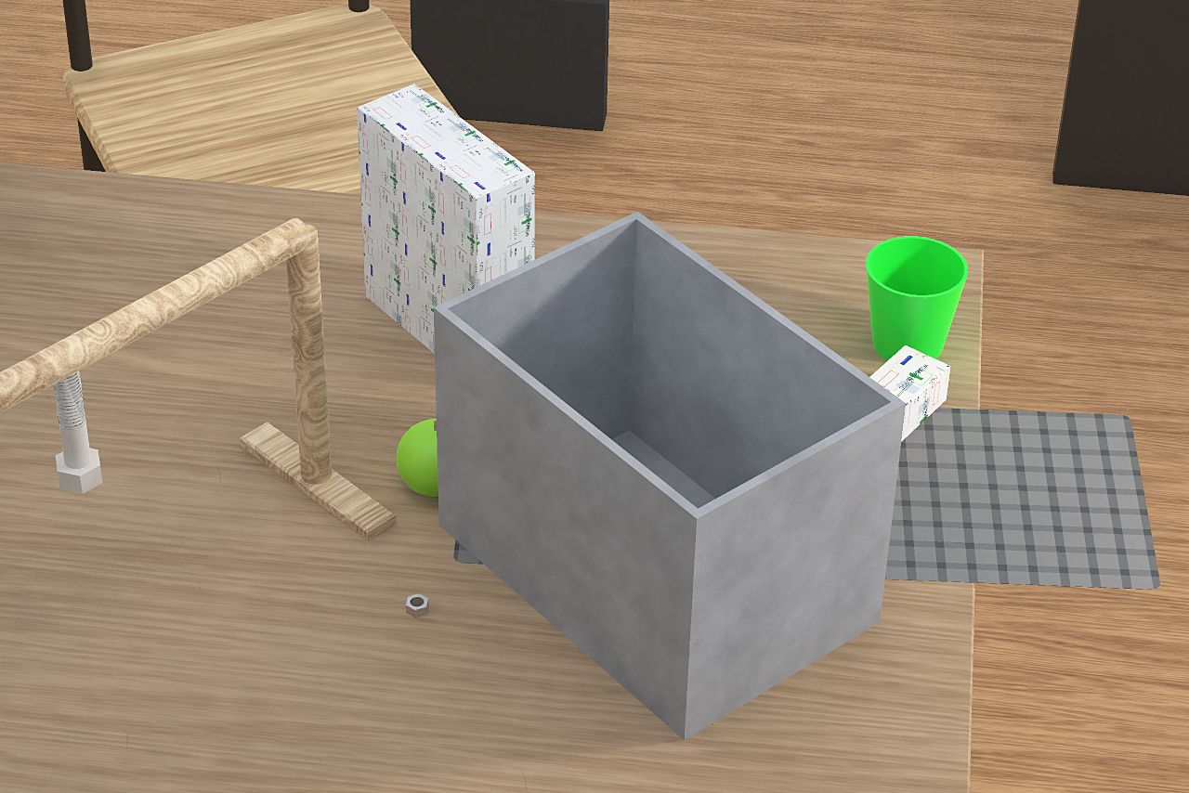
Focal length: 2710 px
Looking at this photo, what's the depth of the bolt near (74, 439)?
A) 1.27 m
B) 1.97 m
B
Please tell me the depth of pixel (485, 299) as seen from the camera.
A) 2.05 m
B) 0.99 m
A
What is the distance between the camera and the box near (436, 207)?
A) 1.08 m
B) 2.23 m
B
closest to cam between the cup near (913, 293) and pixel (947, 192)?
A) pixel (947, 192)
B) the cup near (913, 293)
B
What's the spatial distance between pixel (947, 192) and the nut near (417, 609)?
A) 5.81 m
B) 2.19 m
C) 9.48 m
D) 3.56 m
B
